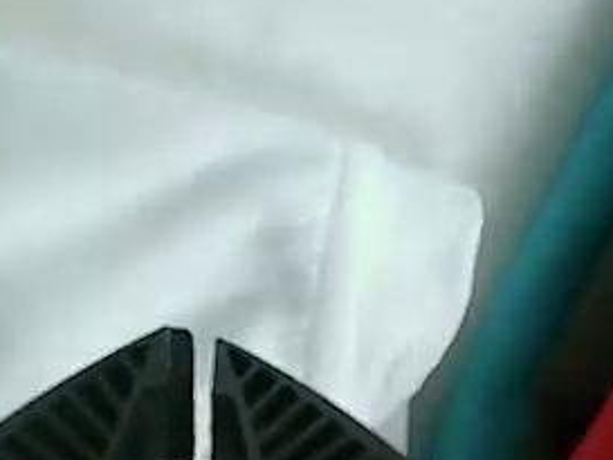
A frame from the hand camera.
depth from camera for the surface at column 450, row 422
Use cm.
18.3
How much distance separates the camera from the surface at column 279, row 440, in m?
0.112
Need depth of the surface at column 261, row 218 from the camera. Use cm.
18.1
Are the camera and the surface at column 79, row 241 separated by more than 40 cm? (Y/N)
N
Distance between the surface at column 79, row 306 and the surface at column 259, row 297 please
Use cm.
3.3
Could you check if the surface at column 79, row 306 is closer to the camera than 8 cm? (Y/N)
N
